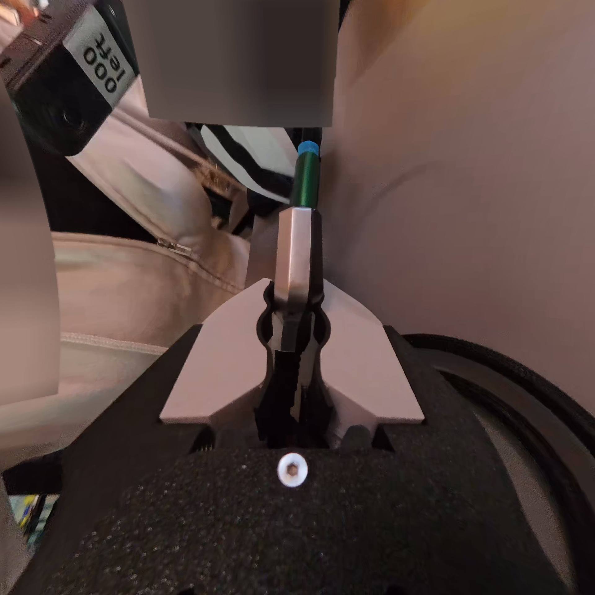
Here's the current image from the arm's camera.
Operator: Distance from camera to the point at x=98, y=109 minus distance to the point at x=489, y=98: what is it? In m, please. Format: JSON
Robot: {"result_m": 0.029}
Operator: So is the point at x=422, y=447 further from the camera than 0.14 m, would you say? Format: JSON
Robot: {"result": false}
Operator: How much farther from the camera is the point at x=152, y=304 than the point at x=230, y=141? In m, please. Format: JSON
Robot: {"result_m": 0.079}
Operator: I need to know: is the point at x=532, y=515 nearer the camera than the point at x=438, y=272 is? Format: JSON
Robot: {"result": true}
